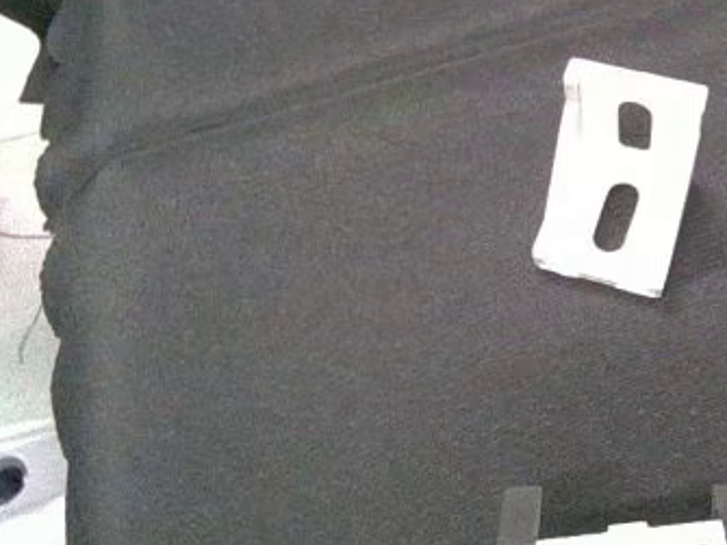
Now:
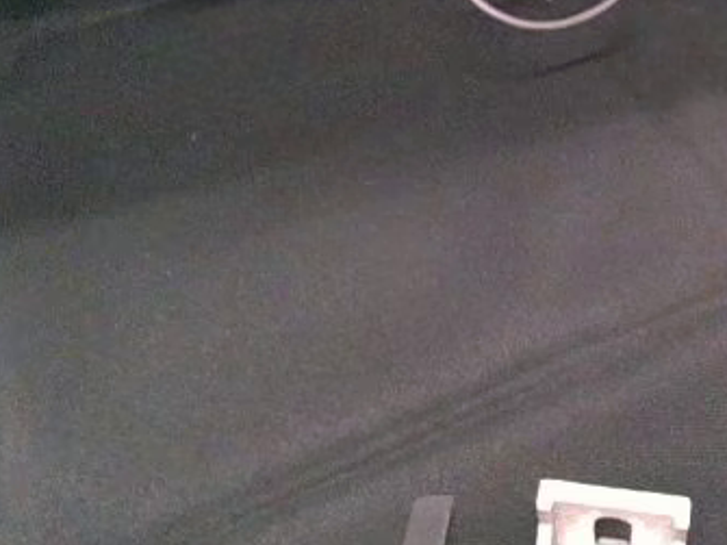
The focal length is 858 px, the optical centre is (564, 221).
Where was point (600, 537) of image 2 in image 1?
[628, 135]
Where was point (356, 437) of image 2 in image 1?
[418, 47]
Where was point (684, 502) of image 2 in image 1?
[708, 90]
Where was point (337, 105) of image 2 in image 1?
out of view
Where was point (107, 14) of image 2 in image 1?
out of view
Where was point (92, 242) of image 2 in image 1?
out of view
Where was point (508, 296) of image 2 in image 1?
out of view
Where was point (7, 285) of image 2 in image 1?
out of view
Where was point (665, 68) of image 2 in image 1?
out of view
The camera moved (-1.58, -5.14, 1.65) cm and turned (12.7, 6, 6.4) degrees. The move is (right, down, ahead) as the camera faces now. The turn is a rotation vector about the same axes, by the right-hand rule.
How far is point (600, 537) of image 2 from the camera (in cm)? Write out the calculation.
Same point in image 1: (628, 135)
Lens distortion: small
Corrected for the turn = (628, 135) rotated by (-12.7, -6, -6.4) degrees = (539, 324)
Shift in y = 324 - 537 = -213 px
Pixels from centre = 324 - 221 = 103 px
Depth = (focal length * move down - pixels from centre * move ahead) / shift = (858 * (-5.14) - 103 * 1.65) / (-213) = (-4410.12 - 169.95) / (-213) = -4580.07 / (-213) = 21.5 cm
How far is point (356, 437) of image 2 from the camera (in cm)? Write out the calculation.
Same point in image 1: (418, 47)
Lens distortion: small
Corrected for the turn = (418, 47) rotated by (-12.7, -6, -6.4) degrees = (319, 260)
Shift in y = 260 - 437 = -177 px
Pixels from centre = 260 - 221 = 39 px
Depth = (focal length * move down - pixels from centre * move ahead) / shift = (858 * (-5.14) - 39 * 1.65) / (-177) = (-4410.12 - 64.35) / (-177) = -4474.47 / (-177) = 25.3 cm
